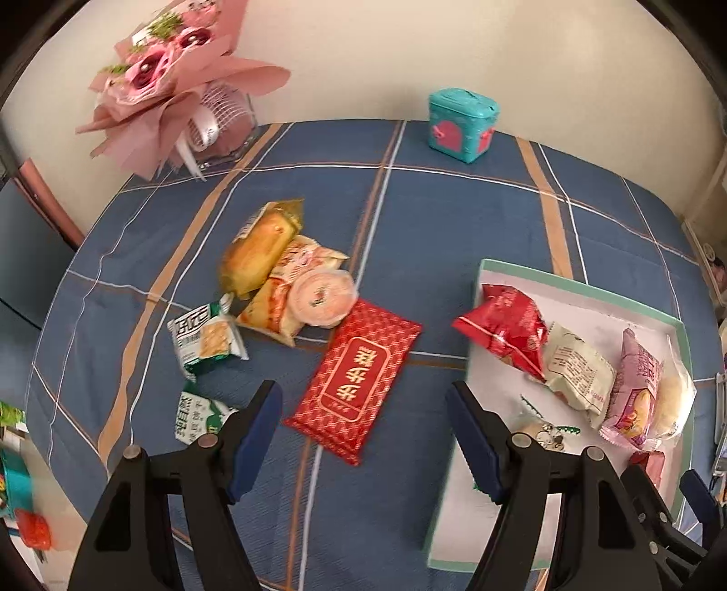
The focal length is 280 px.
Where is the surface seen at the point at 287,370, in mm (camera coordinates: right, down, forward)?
(-58, 46, 211)

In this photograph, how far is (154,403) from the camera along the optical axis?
0.203 metres

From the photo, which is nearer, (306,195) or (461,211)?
(461,211)

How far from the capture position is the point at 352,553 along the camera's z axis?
14.2 centimetres

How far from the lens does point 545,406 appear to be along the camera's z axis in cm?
17.5

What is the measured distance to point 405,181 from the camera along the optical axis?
29.6cm

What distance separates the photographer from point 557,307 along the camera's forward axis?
0.210 m

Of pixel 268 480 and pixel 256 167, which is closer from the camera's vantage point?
pixel 268 480

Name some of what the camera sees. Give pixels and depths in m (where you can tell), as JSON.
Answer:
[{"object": "tray", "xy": [509, 268], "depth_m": 0.205}, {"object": "pink bouquet", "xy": [177, 77]}, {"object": "teal box", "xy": [461, 123], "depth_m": 0.266}, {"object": "flat red packet", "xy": [357, 375], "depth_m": 0.196}]

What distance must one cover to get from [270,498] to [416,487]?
107mm

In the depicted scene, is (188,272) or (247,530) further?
(188,272)

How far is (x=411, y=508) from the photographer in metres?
0.156

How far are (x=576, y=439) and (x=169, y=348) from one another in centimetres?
37.7

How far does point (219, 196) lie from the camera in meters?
0.325

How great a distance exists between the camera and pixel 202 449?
6.6 cm

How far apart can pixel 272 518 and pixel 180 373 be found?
0.152 m

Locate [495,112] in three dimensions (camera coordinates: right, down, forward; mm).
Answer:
(169, -252, 254)

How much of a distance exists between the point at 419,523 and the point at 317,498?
0.243 ft
